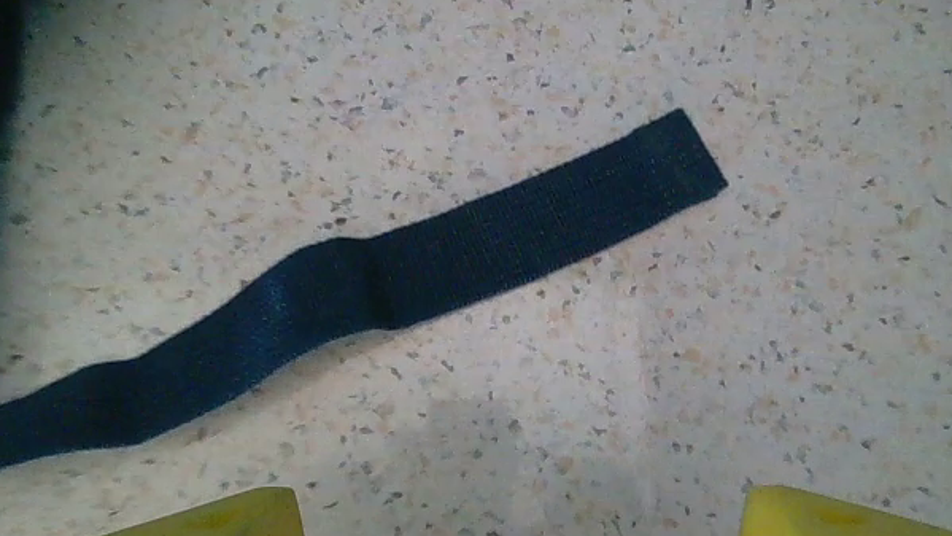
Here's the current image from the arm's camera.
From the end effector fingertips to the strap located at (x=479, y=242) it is 77 mm.
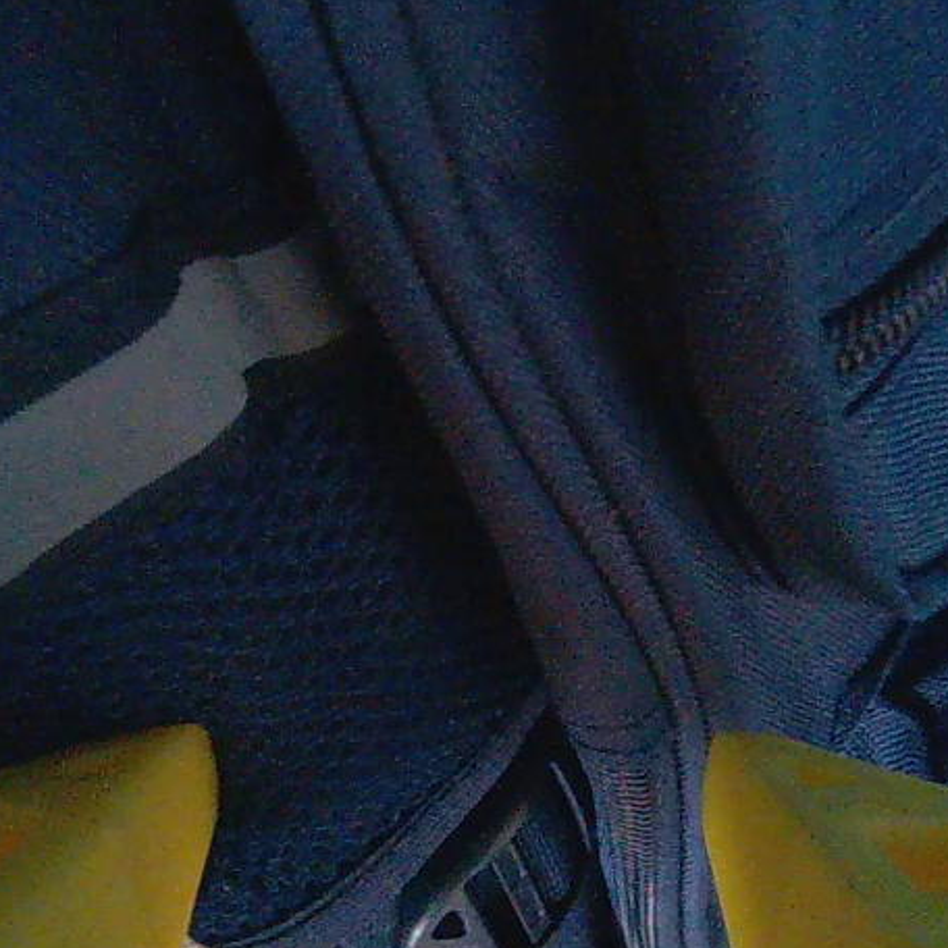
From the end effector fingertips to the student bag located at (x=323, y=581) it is 27 mm.
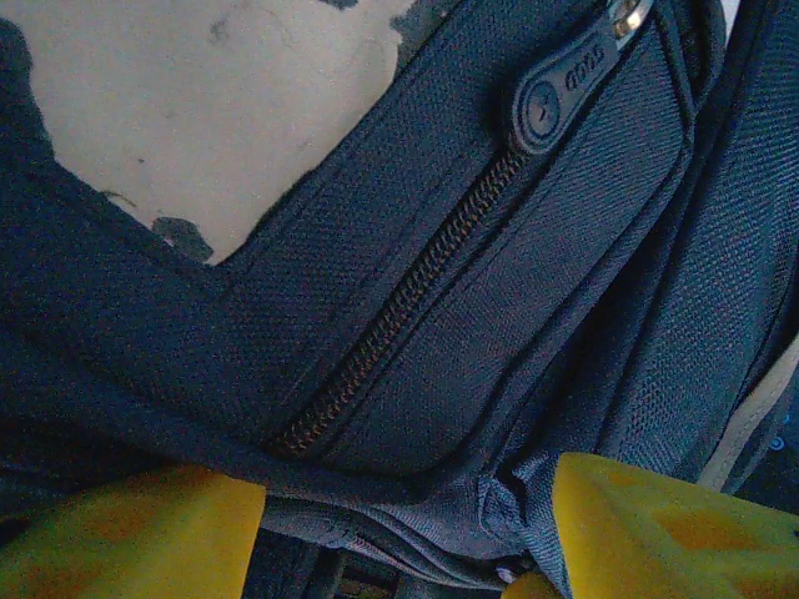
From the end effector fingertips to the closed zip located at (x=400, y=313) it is 32 mm.
